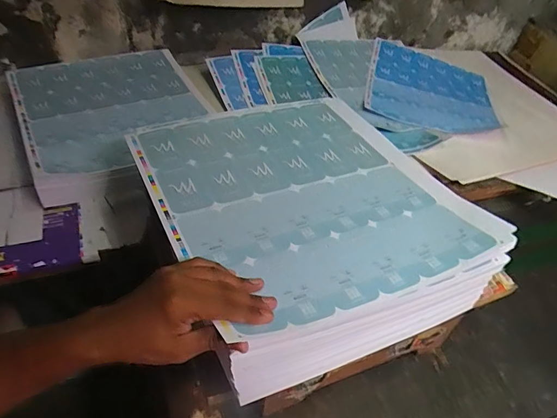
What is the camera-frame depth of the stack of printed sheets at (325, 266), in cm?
58.4
